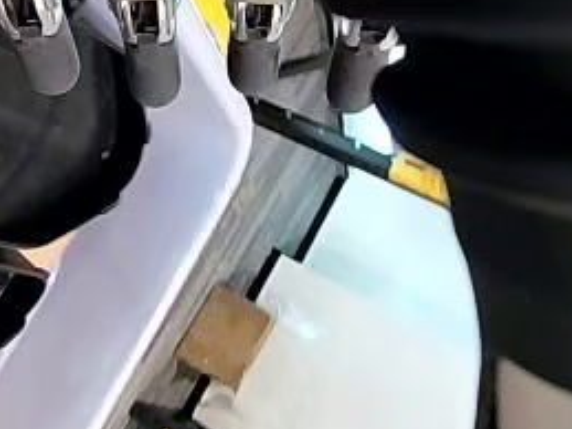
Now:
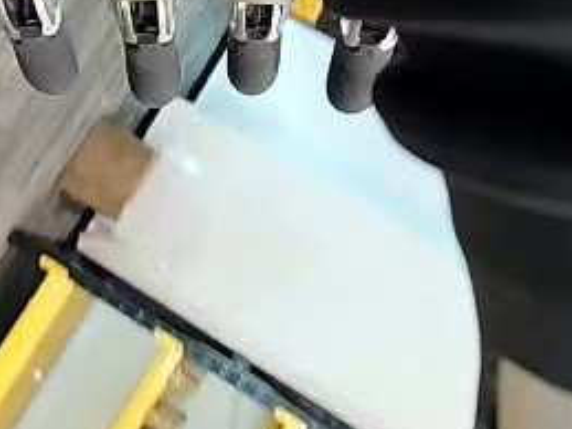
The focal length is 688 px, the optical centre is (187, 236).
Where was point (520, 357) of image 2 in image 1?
on the gripper
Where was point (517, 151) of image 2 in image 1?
on the gripper
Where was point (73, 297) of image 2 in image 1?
out of view
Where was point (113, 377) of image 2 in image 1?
out of view
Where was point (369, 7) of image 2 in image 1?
on the gripper
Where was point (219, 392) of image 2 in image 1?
out of view
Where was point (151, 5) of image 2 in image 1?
on the gripper
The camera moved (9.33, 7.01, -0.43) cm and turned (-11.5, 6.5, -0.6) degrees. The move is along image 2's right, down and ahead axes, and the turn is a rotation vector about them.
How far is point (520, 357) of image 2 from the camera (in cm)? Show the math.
Same point in image 1: it moves with the camera, so can't triangulate
Estimated depth ~ 6.6 cm
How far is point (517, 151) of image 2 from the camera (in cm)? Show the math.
Same point in image 1: it moves with the camera, so can't triangulate
Estimated depth ~ 5.4 cm
